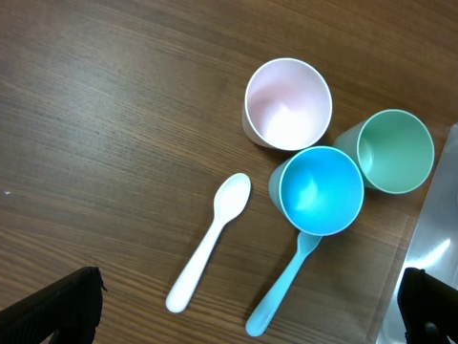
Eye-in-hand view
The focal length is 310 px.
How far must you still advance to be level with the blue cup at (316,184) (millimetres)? Roughly 226 mm
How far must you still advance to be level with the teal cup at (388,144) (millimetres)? Roughly 243 mm
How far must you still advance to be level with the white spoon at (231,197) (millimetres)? Roughly 211 mm
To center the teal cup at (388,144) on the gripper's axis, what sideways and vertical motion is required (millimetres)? Right: 147 mm and down: 48 mm
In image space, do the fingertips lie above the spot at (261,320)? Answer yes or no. Yes
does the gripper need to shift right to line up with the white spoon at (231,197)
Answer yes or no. No
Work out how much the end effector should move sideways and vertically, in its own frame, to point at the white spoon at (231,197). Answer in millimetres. Left: 22 mm and down: 95 mm
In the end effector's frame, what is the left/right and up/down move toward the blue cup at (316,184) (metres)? Right: 0.069 m and down: 0.088 m
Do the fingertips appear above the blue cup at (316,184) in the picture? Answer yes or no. No
